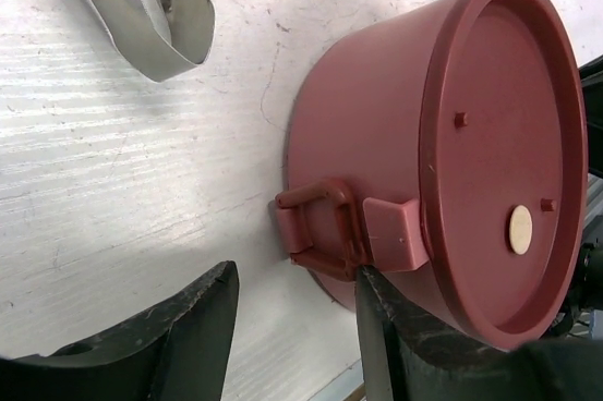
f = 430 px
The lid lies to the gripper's right.
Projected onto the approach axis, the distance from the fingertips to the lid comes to 5.6 cm.
